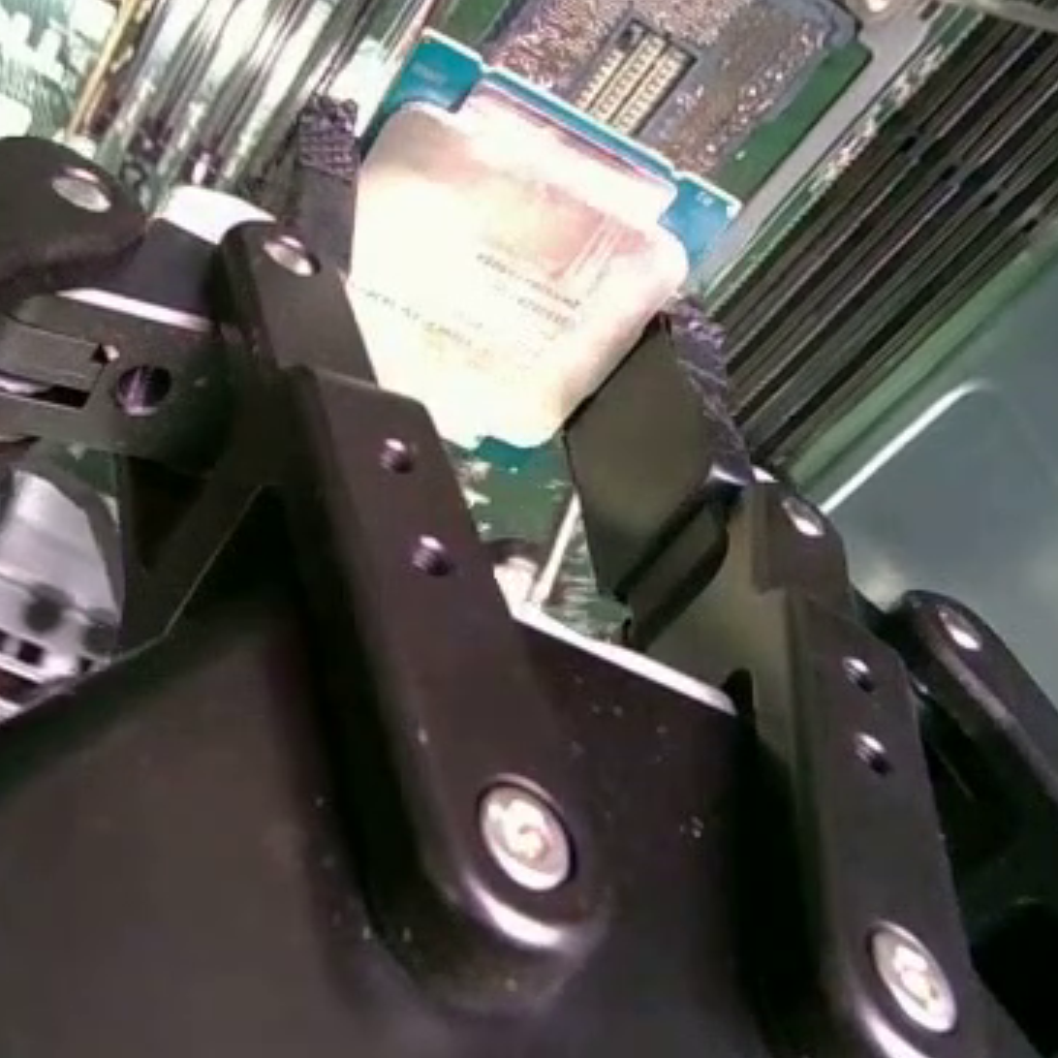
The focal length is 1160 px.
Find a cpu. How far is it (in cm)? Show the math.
Location: (530, 297)
Edges: (358, 185), (634, 341)
Apparent size = sqrt((634 - 358)**2 + (341 - 185)**2) = 317 px
Real size ~ 4.2 cm
Distance from the camera = focal length * real size / apparent size = 1160 * 4.2 / 317 = 15.4 cm
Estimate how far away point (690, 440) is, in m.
0.13
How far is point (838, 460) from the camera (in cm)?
24.6
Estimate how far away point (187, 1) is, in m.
0.19
